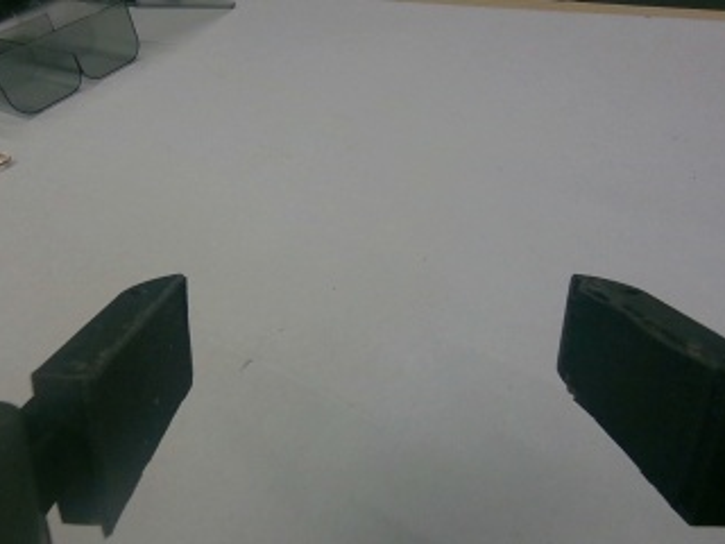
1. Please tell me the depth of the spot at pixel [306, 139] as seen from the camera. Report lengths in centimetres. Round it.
29 cm.
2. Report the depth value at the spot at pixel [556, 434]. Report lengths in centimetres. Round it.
15 cm.
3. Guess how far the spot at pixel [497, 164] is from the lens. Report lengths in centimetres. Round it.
26 cm.
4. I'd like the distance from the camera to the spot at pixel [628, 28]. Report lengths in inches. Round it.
14 in.
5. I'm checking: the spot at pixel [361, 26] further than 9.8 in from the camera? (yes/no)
Yes.
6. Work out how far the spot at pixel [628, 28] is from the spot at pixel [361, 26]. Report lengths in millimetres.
203 mm.
